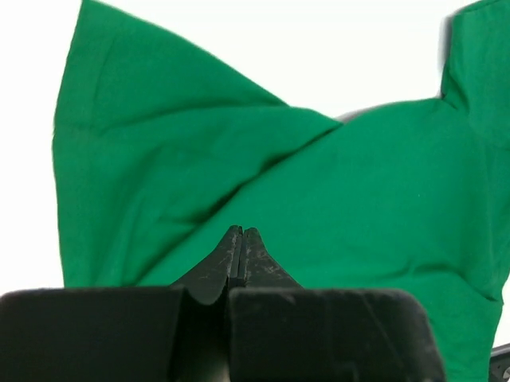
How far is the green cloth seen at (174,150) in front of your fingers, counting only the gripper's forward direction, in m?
0.072

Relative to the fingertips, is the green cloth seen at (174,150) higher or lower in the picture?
higher

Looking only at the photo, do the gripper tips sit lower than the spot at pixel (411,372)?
no

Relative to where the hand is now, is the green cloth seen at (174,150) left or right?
left

